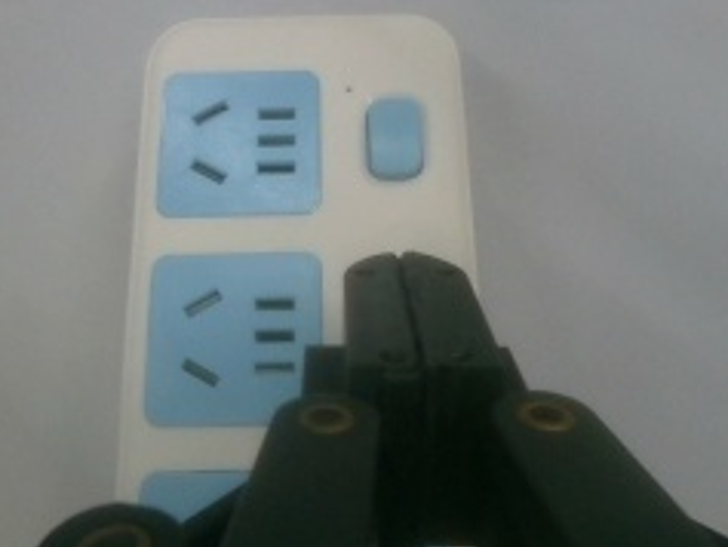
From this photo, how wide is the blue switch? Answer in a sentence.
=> Measured across, the blue switch comes to 0.5in.
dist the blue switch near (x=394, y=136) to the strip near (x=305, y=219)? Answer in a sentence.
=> As the crow flies, the blue switch to the strip is 1.0in.
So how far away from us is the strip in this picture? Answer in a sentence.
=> From where the picture was taken, the strip is about 5.4in away.
